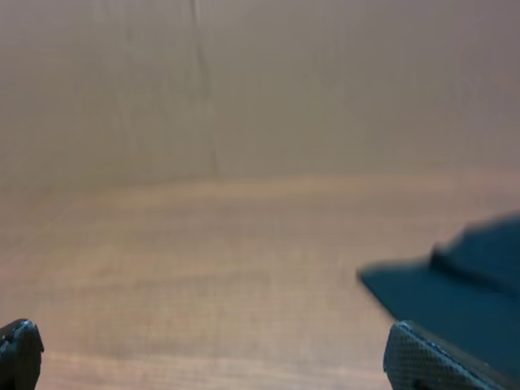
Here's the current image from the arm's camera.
The black fabric at [492, 293] is at a depth of 33.5 centimeters.
The lateral offset of the black fabric at [492, 293] from the gripper fingertips is 25.3 centimeters to the right.
